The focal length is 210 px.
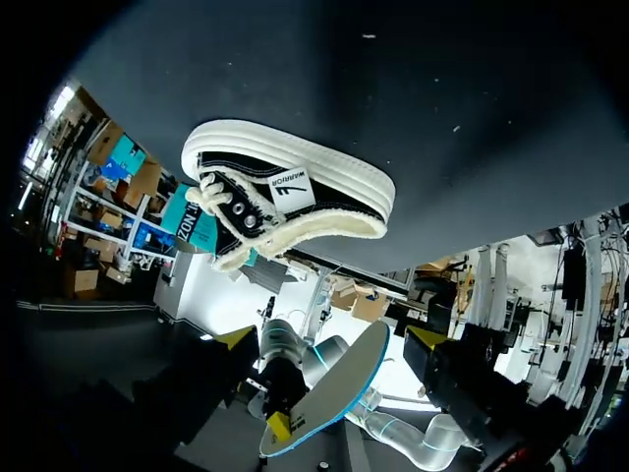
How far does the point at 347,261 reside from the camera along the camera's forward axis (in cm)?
72.7

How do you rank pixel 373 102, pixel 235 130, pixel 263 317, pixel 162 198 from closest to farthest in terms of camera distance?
pixel 373 102, pixel 235 130, pixel 263 317, pixel 162 198

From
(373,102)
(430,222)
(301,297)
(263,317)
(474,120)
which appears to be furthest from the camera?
(301,297)

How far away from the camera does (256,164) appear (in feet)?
0.55

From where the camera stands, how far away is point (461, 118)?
0.279 ft

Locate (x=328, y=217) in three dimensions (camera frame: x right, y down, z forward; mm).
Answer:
(1, -36, 226)

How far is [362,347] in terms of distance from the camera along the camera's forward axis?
218 mm

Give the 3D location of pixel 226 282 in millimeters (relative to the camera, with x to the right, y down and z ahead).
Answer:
(-1879, 591, 3465)

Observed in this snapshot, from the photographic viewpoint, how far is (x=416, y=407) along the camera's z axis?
3.23 meters

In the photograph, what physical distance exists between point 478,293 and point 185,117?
2.13 metres

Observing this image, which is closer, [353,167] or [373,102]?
[373,102]

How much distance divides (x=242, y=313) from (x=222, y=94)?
3.85 m

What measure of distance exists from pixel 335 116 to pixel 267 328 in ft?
1.68

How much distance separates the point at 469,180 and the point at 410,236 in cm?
16.9

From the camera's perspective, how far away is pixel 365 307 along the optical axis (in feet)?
6.11

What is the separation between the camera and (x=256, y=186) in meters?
0.17

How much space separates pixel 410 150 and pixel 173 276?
4543 mm

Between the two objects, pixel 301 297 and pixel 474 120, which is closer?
pixel 474 120

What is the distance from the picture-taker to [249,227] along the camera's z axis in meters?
0.17

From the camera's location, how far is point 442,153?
0.12 metres

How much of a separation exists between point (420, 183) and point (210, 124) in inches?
8.69

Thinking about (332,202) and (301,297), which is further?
(301,297)

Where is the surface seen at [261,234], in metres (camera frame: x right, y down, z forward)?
(-0.055, -0.013, 0.164)
